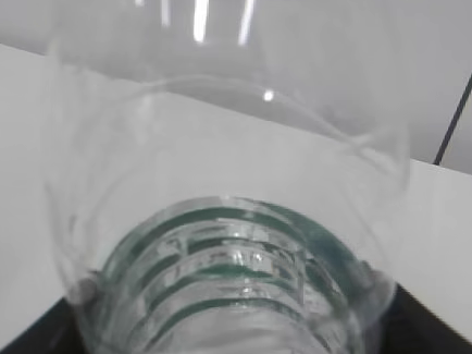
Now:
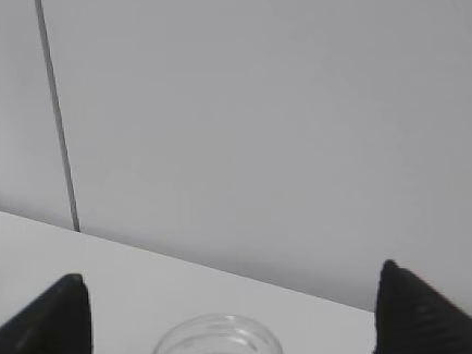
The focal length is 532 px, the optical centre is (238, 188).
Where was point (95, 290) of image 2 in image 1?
out of view
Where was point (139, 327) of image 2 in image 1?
[2, 129]
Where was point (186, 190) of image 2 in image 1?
out of view
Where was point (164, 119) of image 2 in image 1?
out of view
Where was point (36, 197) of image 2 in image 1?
out of view
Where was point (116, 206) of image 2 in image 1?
out of view
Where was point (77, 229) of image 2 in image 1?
out of view
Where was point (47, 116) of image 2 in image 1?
out of view
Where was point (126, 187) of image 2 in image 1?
out of view
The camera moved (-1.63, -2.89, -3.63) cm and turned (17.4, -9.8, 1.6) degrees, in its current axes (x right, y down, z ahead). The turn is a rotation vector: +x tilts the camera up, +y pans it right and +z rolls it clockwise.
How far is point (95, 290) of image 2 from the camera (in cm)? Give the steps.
Match in image 1: out of view, so can't triangulate
Depth by eye: about 43.0 cm
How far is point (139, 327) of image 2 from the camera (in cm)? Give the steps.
Match in image 1: (2, 129)
Lens distortion: small
Without the rotation = (2, 129) rotated by (-17.4, 9.8, -1.6) degrees = (103, 296)
Disparity in x = 103 - 139 = -36 px
Pixels from centre = 103 - 238 = -135 px
Depth = (focal length * move right - pixels from centre * move ahead) / disparity = (532 * (-1.63) - (-135) * (-3.63)) / (-36) = (-867.16 - 490.05) / (-36) = -1357.21 / (-36) = 37.7 cm
